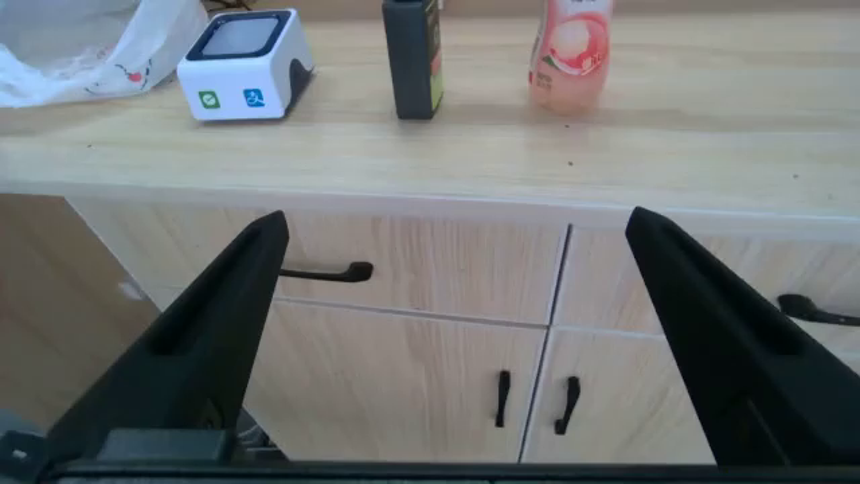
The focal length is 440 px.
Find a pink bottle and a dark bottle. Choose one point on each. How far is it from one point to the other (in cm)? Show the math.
Pink bottle: at (571, 57), depth ~ 35.3 cm
Dark bottle: at (413, 61), depth ~ 36.6 cm
Difference in the image plane ~ 12.8 cm
Depth difference = 36.6 - 35.3 = 1.3 cm
Distance = sqrt(difference in the image plane**2 + depth difference**2) = sqrt(12.8**2 + 1.3**2) = 12.9 cm
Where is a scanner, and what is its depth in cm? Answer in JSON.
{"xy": [245, 66], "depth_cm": 39.5}
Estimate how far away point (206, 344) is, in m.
0.078
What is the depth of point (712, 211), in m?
0.304
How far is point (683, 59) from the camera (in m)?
0.448
